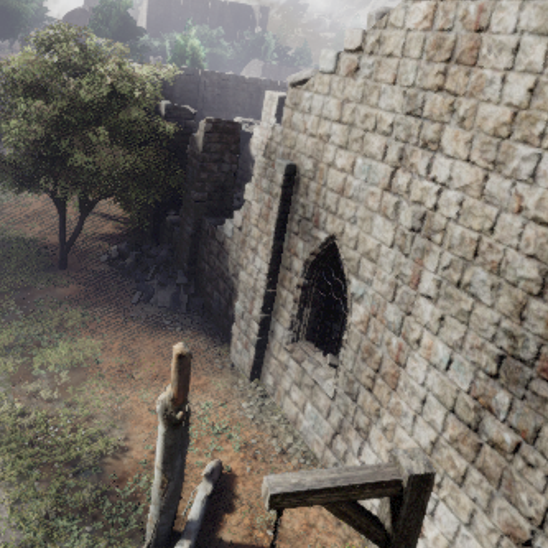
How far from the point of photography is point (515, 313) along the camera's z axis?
7.62 metres

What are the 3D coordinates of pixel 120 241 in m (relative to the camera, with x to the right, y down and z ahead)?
(-6.58, -1.54, 22.28)

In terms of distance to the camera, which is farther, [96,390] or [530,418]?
[96,390]

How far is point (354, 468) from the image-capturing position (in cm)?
502

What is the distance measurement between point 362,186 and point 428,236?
75.8 inches

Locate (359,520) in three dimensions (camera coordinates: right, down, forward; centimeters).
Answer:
(74, 212, 510)

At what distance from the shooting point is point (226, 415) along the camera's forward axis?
13030 mm

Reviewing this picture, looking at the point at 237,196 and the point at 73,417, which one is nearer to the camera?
the point at 73,417

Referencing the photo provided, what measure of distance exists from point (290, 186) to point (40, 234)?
1377 cm

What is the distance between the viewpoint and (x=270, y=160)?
43.6ft

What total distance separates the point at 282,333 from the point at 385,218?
189 inches

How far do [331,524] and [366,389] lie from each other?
253 cm

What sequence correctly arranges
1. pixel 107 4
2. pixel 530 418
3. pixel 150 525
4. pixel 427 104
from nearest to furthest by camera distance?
pixel 530 418
pixel 427 104
pixel 150 525
pixel 107 4

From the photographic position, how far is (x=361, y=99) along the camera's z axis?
10.0 metres

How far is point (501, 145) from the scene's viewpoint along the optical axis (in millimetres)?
7490

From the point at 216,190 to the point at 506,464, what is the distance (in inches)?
475

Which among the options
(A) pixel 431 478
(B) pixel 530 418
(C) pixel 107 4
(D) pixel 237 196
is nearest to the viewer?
(A) pixel 431 478

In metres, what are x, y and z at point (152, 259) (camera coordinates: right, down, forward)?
(-4.69, -0.70, 20.09)

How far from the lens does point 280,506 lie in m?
4.71

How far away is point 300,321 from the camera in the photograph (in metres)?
13.0

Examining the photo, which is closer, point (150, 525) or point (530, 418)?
point (530, 418)

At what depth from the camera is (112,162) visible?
15205 millimetres

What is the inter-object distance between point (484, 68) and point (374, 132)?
2.59 m
